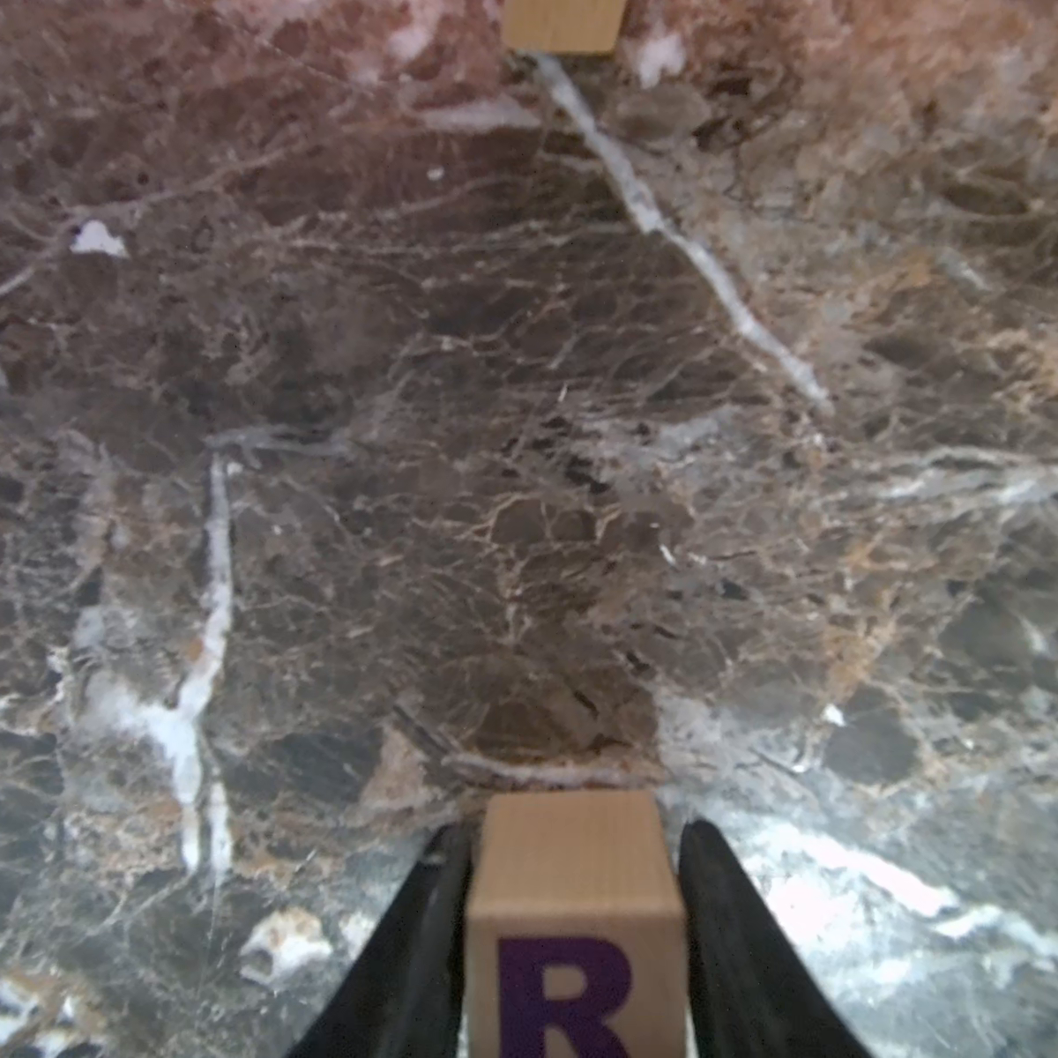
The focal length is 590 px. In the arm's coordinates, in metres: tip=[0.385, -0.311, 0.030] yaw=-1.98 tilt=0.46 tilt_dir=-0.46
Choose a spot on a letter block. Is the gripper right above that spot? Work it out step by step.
Letter block: pixel (573, 879)
Going straight down, the gripper lands at: (566, 848)
Gap right in the image ≈ 0.001 m
Gap up in the image ≈ 0.004 m
Image right, in the arm's axes = (cos(yaw), sin(yaw)) = (cos(-1.98), sin(-1.98)) = (-0.398, -0.917)
Image up, in the arm's axes = (-sin(yaw), cos(yaw)) = (0.917, -0.398)
Move = gap right × image right + gap up × image up = 0.001 × (-0.398, -0.917) + 0.004 × (0.917, -0.398) = (0.003, -0.003) m
Target = tip + move = (0.385, -0.311) + (0.003, -0.003) = (0.388, -0.314) m
Length of the move = √(0.003² + (-0.003)²) = 0.004 m
Lined up (within 0.02 m)? 0.004 < 0.02, so yes
